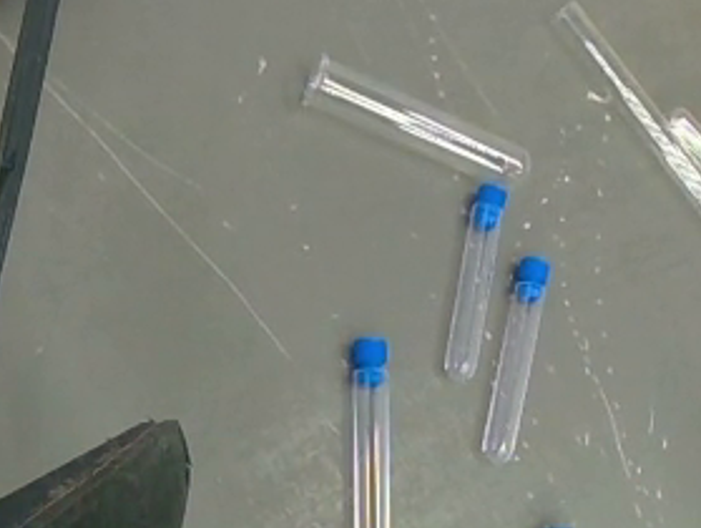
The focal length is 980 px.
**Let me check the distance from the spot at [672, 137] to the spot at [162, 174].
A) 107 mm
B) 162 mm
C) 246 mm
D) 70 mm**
C

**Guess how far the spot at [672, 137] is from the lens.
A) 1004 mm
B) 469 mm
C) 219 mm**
B

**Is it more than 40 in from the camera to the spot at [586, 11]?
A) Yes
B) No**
B

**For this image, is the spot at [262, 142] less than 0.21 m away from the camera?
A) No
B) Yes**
A

